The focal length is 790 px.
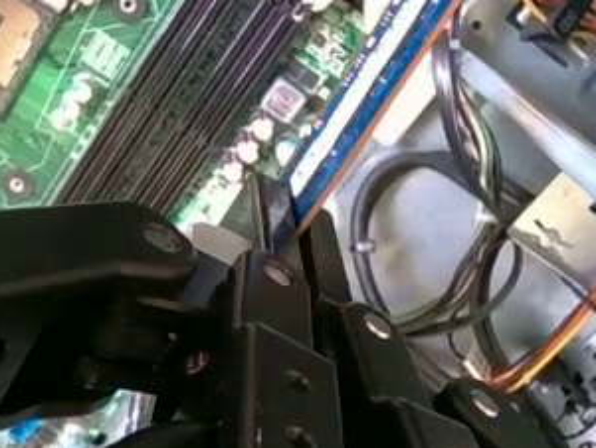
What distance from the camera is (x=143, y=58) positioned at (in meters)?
0.252

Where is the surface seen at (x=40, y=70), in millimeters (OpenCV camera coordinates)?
(-85, -51, 255)

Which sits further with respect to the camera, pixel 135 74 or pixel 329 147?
pixel 135 74

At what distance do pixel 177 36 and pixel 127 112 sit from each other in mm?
30

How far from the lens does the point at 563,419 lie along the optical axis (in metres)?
0.329

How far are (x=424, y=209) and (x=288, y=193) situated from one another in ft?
0.512

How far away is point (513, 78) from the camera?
0.277 metres

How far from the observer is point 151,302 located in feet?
0.354

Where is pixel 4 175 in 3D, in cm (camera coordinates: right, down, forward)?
(-10.3, -1.7, 26.9)

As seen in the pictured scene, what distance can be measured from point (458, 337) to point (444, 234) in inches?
1.78

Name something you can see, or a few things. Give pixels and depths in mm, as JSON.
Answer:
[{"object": "ram", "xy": [397, 24], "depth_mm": 152}]

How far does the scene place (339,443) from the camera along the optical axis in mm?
85

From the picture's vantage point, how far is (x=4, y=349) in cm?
8.9

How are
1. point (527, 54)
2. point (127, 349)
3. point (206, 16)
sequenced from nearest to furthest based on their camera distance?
point (127, 349)
point (206, 16)
point (527, 54)

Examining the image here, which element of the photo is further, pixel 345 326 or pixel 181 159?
pixel 181 159

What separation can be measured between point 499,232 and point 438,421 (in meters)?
0.169

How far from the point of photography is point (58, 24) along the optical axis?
250 millimetres

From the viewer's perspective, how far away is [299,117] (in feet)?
0.876
